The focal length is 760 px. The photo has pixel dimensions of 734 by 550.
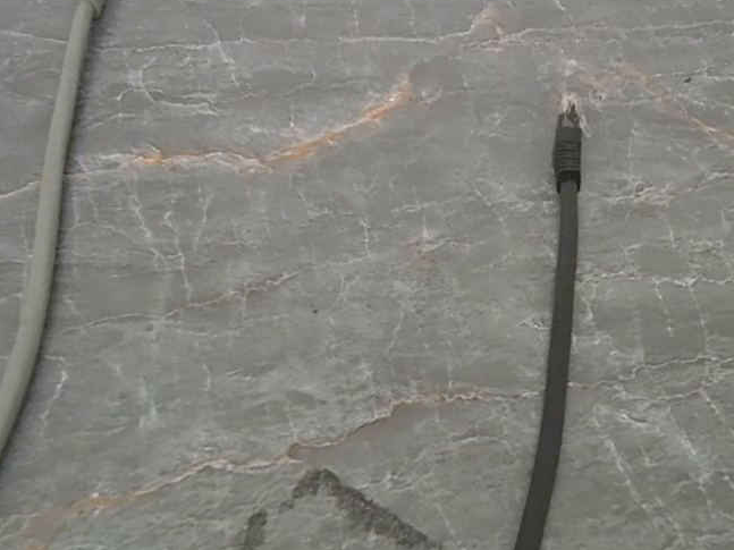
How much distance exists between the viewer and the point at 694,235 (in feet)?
0.84

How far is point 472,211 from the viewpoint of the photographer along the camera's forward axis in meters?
0.27

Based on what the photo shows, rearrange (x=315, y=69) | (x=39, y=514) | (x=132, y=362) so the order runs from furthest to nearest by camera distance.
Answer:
(x=315, y=69), (x=132, y=362), (x=39, y=514)

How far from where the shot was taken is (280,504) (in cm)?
19.2

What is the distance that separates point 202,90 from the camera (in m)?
0.32

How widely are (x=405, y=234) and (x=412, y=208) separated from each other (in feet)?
0.04

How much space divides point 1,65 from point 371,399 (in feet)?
0.71

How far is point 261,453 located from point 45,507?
5.2 centimetres

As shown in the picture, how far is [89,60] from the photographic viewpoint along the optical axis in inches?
13.17

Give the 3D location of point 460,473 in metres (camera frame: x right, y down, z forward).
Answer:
(0.026, 0.049, 0.196)

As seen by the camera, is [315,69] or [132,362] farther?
[315,69]

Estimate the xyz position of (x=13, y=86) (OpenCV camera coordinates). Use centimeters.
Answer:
(-13.2, -6.5, 32.1)

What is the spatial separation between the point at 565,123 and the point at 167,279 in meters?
0.15

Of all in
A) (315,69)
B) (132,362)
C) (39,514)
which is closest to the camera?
(39,514)

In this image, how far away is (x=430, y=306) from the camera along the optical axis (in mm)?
236

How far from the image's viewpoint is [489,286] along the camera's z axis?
24.2 cm

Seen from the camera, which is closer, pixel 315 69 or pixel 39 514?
pixel 39 514

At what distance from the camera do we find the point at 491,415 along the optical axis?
8.18 inches

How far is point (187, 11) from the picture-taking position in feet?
1.19

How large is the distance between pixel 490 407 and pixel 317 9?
220mm

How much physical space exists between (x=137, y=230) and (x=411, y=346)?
10.0cm

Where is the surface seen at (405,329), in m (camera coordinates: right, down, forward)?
(0.014, 0.016, 0.231)
